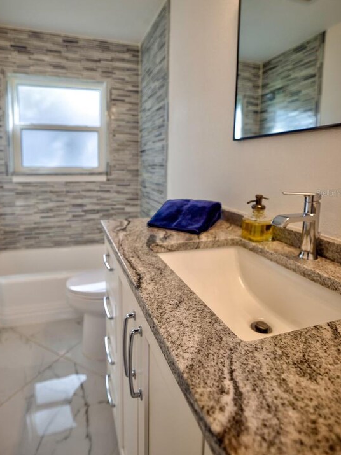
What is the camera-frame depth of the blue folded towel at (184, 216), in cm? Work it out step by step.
Opposite edges: (154, 213), (219, 219)
True size across the line of sight: about 27.1 cm
Apparent size = sqrt((219 - 154)^2 + (219 - 213)^2) = 65 px
Focal length: about 250 px
Depth = focal length * true size / apparent size = 250 * 27.1 / 65 = 104.2 cm
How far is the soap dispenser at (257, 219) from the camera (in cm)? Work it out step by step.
Opposite edges: (257, 194), (257, 242)
True size across the line of sight: about 16.7 cm
Apparent size = 242 - 194 = 48 px
Depth = focal length * true size / apparent size = 250 * 16.7 / 48 = 87.0 cm
